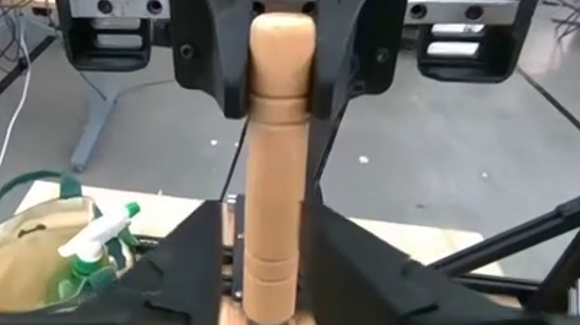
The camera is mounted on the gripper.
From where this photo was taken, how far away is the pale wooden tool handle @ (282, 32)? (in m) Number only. 0.12
